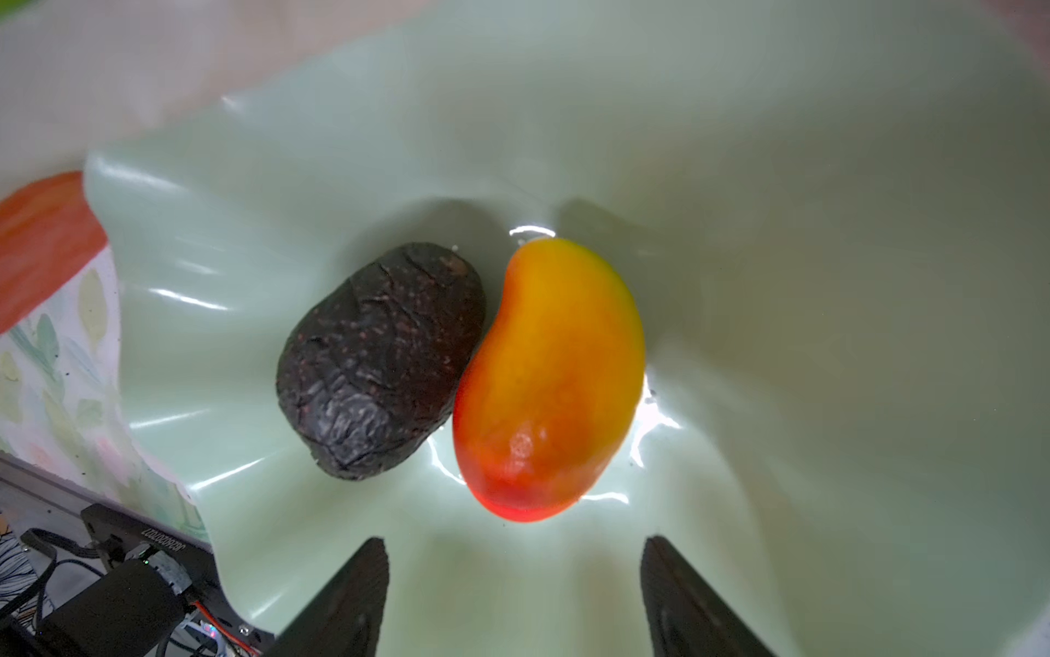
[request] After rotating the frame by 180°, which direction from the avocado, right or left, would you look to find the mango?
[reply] left
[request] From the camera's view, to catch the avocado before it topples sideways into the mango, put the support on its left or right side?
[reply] right
